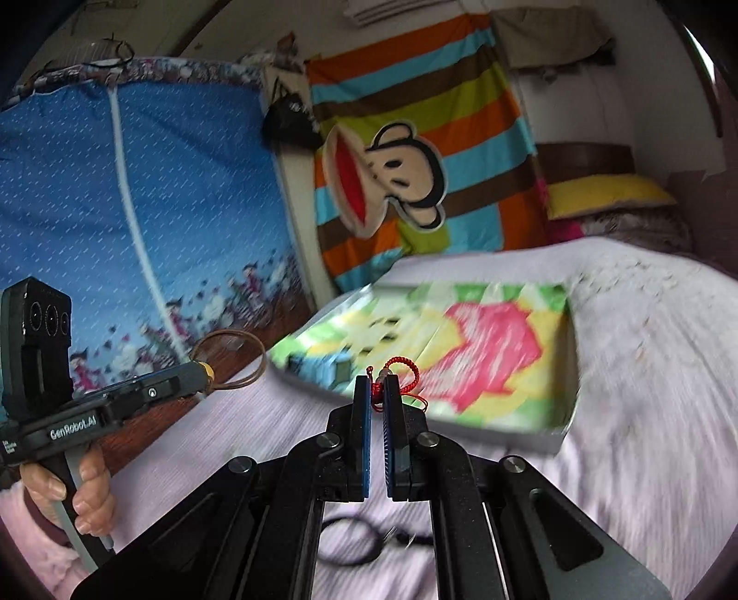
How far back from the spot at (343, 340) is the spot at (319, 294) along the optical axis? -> 114 cm.
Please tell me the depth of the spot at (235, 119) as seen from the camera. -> 94 cm.
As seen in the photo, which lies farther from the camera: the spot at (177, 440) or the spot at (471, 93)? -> The spot at (471, 93).
